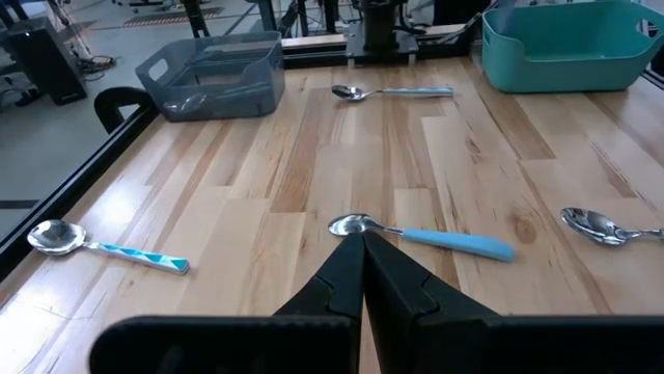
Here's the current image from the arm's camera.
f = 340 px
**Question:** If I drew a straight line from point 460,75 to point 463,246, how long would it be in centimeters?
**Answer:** 36

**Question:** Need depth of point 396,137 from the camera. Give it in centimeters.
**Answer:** 42

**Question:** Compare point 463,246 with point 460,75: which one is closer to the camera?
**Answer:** point 463,246

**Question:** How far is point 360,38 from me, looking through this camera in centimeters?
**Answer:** 64

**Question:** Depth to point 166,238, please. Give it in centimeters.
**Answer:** 33

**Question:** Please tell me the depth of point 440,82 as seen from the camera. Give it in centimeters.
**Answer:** 52

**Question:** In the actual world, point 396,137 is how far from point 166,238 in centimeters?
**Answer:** 28

